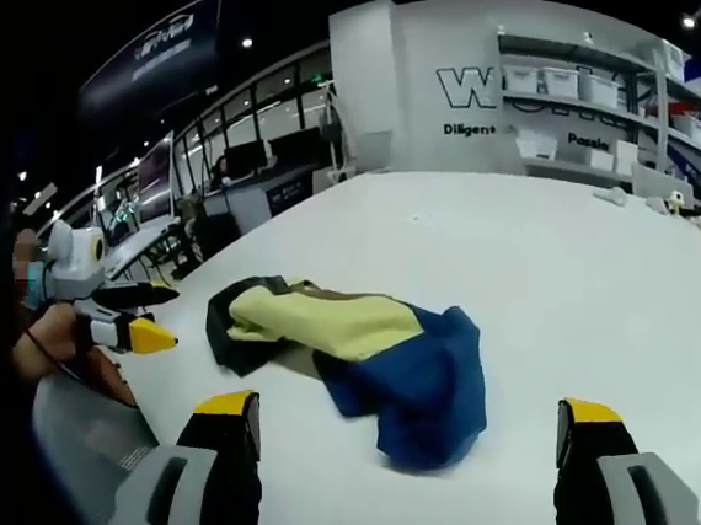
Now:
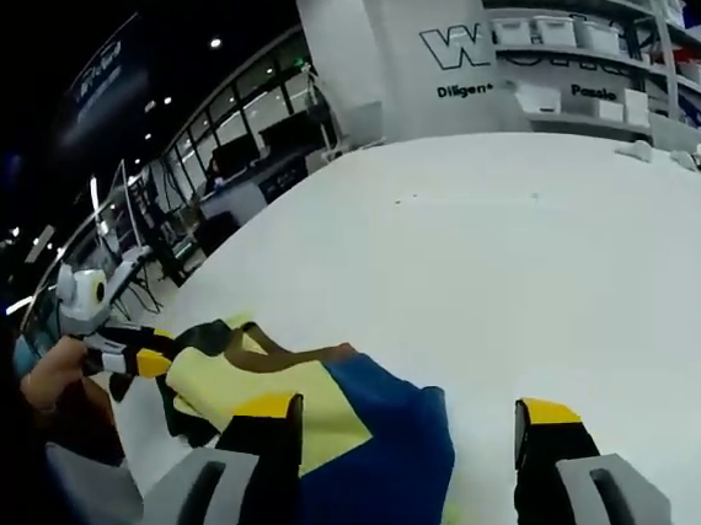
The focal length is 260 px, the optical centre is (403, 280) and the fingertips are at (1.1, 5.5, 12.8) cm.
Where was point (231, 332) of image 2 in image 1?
[291, 285]
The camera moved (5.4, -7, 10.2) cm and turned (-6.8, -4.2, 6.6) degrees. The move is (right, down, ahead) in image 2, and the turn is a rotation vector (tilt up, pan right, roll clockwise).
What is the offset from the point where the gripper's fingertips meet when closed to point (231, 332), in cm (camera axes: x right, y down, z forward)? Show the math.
Match in image 1: (291, 285)
Lens distortion: too large to triangulate
Depth by eye ≈ 22.4 cm
Right of the camera ≈ -17.9 cm
Down from the camera ≈ 5.4 cm
Offset = (right, down, depth) - fingertips = (-17.9, 5.4, 22.4) - (1.1, 5.5, 12.8) = (-19.0, -0.1, 9.6) cm
Between the fingers? no
